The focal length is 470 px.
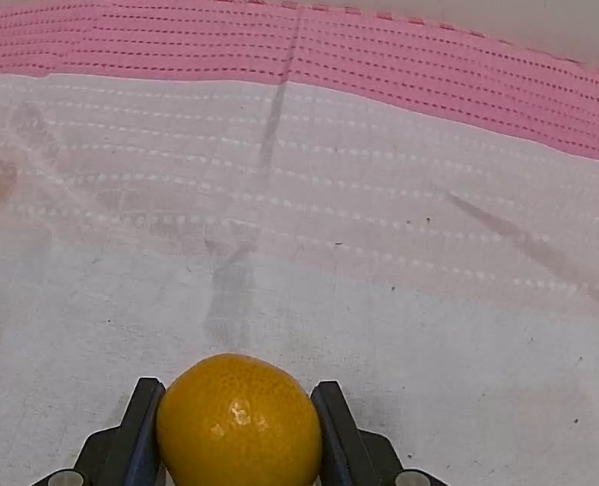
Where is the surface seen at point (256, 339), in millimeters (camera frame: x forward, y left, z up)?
(137, 13, -29)

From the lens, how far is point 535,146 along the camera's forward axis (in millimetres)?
246

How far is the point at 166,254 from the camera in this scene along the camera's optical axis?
156 millimetres

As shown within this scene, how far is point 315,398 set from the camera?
11.1cm

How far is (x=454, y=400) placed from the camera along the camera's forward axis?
5.15 inches

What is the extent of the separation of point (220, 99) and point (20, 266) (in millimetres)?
134

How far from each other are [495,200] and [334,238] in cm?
8.5

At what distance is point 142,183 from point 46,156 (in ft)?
0.179

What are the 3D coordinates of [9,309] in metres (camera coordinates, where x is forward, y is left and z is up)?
(0.132, 0.096, -0.021)

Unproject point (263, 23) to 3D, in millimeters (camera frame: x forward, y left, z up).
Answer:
(311, 22, 159)

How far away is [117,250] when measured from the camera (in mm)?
155

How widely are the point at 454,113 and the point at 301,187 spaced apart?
0.123 meters

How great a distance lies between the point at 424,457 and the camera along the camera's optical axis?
0.386 ft

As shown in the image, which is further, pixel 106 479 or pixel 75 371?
pixel 75 371

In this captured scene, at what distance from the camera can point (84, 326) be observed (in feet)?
0.435

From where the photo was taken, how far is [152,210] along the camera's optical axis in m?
0.170

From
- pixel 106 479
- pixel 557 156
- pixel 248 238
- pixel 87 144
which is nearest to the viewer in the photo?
pixel 106 479

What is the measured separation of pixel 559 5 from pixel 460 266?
12.37 inches

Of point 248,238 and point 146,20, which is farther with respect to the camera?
point 146,20

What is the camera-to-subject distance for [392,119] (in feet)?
0.774

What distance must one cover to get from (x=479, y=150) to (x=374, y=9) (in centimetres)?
18.8

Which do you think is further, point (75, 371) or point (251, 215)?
point (251, 215)

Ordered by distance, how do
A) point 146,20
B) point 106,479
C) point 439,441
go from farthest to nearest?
1. point 146,20
2. point 439,441
3. point 106,479
